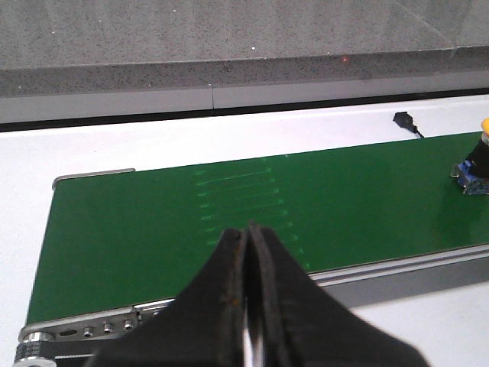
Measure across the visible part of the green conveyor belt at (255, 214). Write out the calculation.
Real size: about 39.5 cm
Edges: (42, 252), (452, 180)
Apparent size = sqrt((452 - 42)^2 + (252 - 180)^2) = 416 px
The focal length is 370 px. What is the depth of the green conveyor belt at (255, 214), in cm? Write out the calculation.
Depth = focal length * real size / apparent size = 370 * 39.5 / 416 = 35.1 cm
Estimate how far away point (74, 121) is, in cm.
55.9
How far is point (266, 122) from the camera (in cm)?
57.8
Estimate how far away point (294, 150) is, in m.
0.531
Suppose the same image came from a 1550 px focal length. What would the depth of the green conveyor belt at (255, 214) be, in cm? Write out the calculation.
Depth = focal length * real size / apparent size = 1550 * 39.5 / 416 = 147.2 cm
